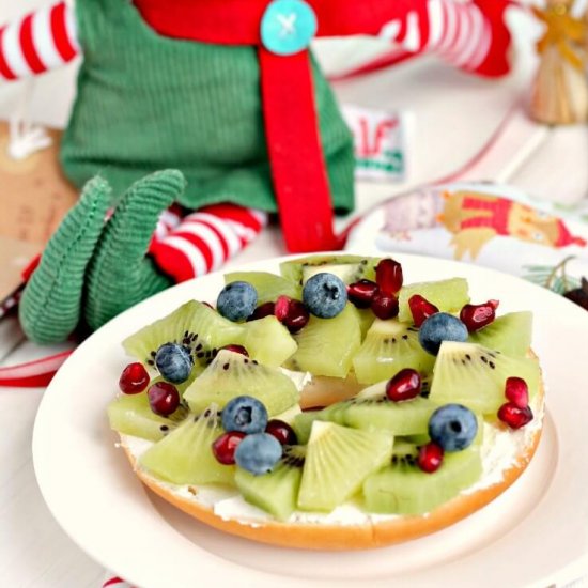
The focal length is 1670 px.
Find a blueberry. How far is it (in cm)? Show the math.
Pixel: (441, 331)
Opposite edges: (418, 339), (463, 324)
Span in the image = sqrt((463 - 418)^2 + (339 - 324)^2) = 47 px
True span ≈ 1.2 cm
Depth = focal length * true span / span in the image = 1670 * 1.2 / 47 = 42.6 cm
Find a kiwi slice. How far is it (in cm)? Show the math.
Pixel: (418, 483)
Opposite edges: (364, 497), (481, 464)
Span in the image = sqrt((481 - 364)^2 + (497 - 464)^2) = 122 px
True span ≈ 3.0 cm
Depth = focal length * true span / span in the image = 1670 * 3.0 / 122 = 41.1 cm
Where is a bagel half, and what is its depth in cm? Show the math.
Pixel: (371, 524)
Opposite edges: (147, 485), (522, 473)
Span in the image = sqrt((522 - 147)^2 + (485 - 473)^2) = 375 px
True span ≈ 9.2 cm
Depth = focal length * true span / span in the image = 1670 * 9.2 / 375 = 41.0 cm
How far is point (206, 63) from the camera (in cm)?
57.9
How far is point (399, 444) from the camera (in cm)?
41.7
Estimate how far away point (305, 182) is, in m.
0.592
